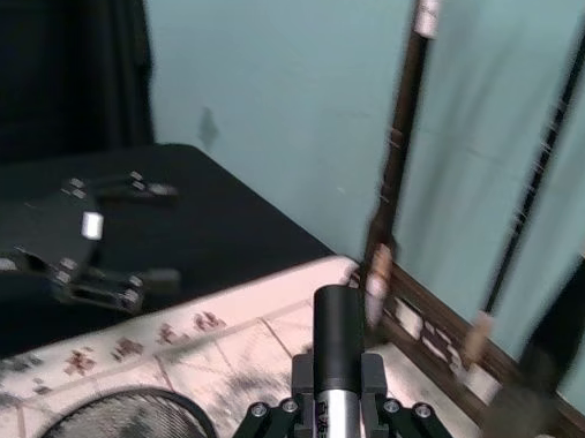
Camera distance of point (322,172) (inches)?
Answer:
About 30.1 inches.
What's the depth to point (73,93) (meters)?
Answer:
About 1.170 meters.
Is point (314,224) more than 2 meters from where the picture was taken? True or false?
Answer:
False.
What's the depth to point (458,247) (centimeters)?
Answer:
About 52.9 centimeters.
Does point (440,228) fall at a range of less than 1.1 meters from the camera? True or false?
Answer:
True.
